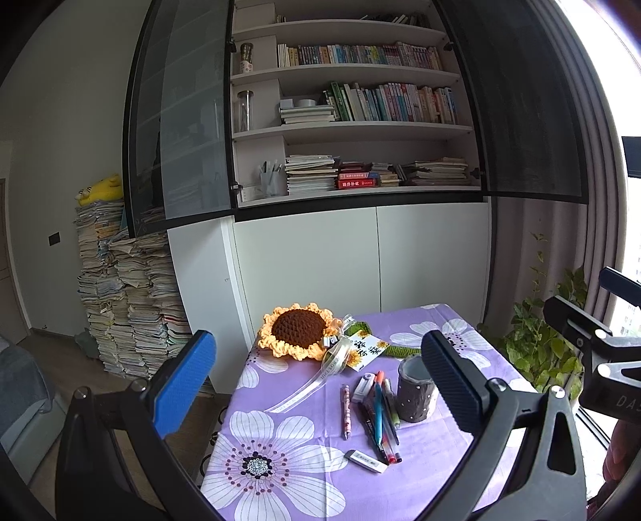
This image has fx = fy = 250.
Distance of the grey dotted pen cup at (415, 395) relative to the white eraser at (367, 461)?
4.8 in
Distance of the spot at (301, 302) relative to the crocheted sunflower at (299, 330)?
14.8 in
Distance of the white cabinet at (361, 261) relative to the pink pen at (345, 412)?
23.6 in
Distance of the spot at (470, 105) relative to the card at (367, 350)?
41.4 in
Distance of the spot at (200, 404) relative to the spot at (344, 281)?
37.4 in
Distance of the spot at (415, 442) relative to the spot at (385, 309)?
26.8 in
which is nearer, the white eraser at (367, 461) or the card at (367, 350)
The white eraser
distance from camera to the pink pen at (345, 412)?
14.1 in
